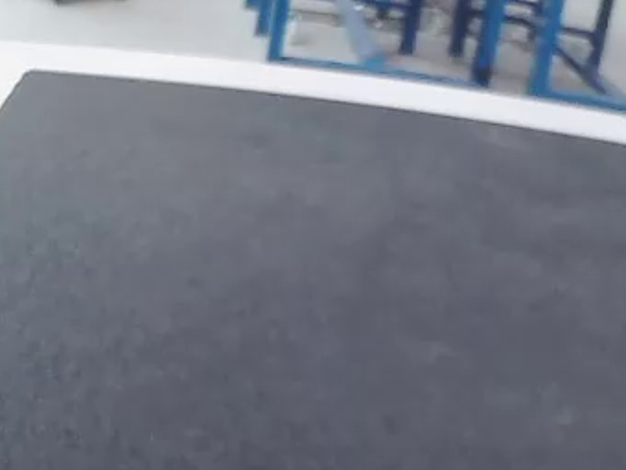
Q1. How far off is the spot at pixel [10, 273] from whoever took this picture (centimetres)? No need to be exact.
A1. 58

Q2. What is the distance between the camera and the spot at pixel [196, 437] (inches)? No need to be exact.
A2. 18

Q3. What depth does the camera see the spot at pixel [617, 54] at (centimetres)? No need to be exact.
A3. 485

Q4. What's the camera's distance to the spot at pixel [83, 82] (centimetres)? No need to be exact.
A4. 95

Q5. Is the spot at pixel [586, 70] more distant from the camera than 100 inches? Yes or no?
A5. Yes.

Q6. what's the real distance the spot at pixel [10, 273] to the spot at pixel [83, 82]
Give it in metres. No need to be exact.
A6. 0.41

